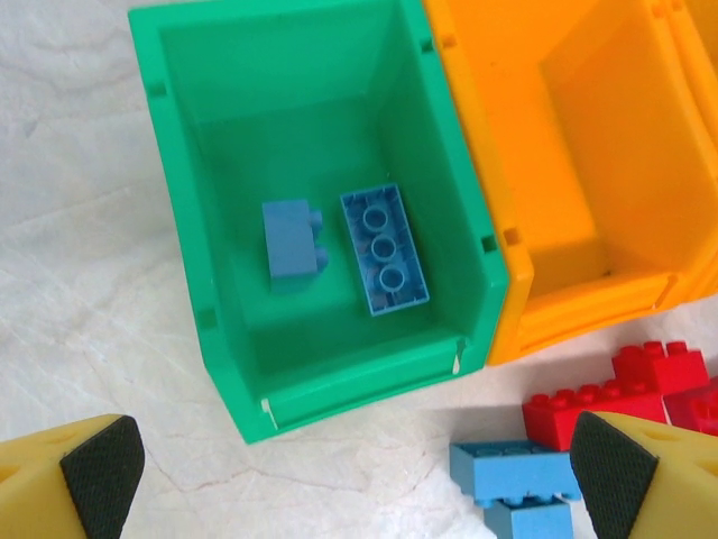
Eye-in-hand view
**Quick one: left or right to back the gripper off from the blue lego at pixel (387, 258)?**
left

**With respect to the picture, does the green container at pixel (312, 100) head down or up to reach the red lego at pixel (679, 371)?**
down

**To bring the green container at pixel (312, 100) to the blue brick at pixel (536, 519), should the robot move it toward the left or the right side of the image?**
right

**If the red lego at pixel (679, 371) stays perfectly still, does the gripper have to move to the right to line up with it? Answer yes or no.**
yes

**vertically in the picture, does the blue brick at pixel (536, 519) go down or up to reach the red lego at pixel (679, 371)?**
up

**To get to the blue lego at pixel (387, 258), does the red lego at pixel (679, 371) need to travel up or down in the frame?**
up

